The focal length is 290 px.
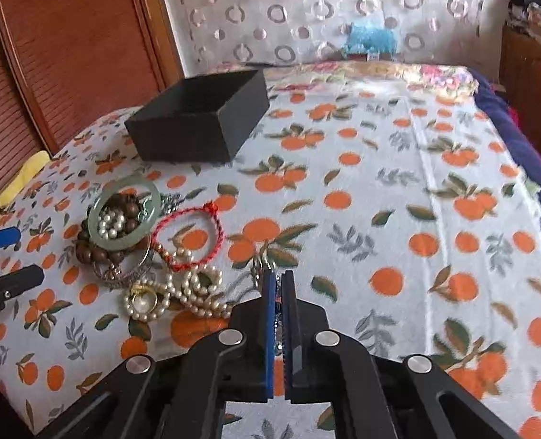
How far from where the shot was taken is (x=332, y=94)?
14.12 inches

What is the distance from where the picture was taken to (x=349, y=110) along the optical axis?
329mm

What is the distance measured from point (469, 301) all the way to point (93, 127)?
621 millimetres

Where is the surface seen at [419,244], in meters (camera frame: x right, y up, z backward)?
(0.101, -0.018, -0.181)

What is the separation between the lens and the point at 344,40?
68.07 inches

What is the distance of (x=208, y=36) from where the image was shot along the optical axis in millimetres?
1935

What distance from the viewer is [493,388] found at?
0.103 meters

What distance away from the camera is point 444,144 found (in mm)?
254

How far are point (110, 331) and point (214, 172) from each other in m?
0.175

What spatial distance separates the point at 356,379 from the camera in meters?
0.063

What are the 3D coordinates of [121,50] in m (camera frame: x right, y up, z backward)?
(-0.661, 0.734, -1.010)

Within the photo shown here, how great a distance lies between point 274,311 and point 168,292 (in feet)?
0.366

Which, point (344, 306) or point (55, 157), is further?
point (55, 157)

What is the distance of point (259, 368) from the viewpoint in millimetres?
75

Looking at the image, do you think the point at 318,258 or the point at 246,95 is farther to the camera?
the point at 246,95

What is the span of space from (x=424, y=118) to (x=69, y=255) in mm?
408

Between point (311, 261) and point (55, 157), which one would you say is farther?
point (55, 157)
